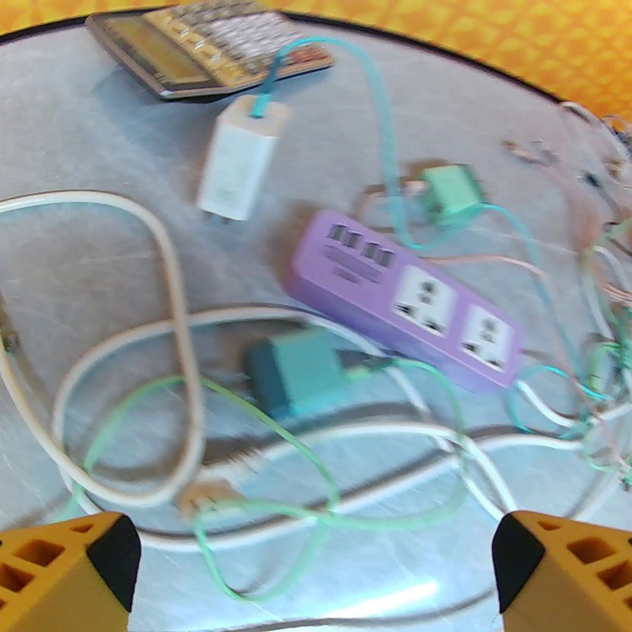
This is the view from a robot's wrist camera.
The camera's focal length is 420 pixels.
Query: relative to the calculator, is the purple power strip down or up in the photo
Result: Down
Query: Looking at the picture, is the white plug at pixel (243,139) down or up from the purple power strip? Just say which.
Result: Up
Query: State whether the purple power strip lies to the right or left of the white plug as seen in the image.
Result: Right
Query: Should the gripper move right or left so that it ends up farther from the calculator?
Result: Right
